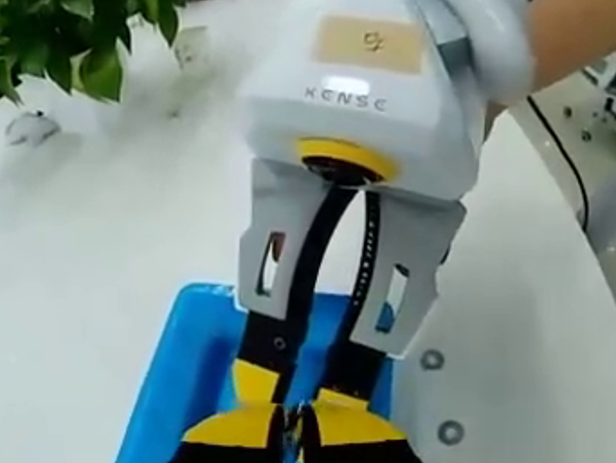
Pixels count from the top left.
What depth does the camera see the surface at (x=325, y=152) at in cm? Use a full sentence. The surface at (x=325, y=152) appears at a camera distance of 9.1 centimetres.
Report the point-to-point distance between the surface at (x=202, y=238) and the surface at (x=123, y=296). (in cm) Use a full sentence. From the surface at (x=202, y=238) to the surface at (x=123, y=296) it is 8.5 centimetres.
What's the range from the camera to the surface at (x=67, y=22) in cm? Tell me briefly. The depth of the surface at (x=67, y=22) is 33.4 centimetres.
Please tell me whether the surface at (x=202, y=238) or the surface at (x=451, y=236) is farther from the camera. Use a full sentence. Comparing how far the surface at (x=202, y=238) and the surface at (x=451, y=236) are from the camera, the farther is the surface at (x=202, y=238).
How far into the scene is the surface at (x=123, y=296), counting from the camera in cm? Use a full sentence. The surface at (x=123, y=296) has a depth from the camera of 27.7 centimetres.
